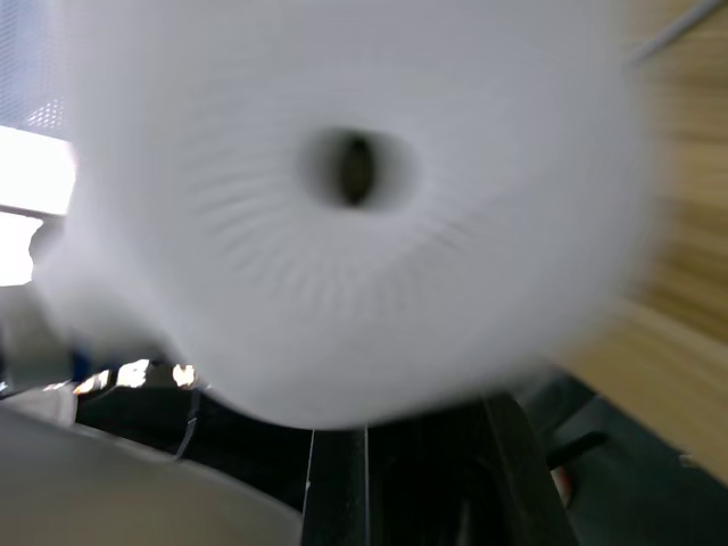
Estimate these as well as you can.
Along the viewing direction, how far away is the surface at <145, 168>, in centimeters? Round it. Its depth is about 6 centimeters.
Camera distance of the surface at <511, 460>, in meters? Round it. The surface at <511, 460> sits about 0.06 meters away.
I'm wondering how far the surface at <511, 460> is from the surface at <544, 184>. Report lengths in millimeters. They're about 37 millimeters apart.
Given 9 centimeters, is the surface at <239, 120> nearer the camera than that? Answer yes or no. Yes.
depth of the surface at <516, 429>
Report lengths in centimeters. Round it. I'd estimate 7 centimeters.
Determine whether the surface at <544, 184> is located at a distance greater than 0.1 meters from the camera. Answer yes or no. No.
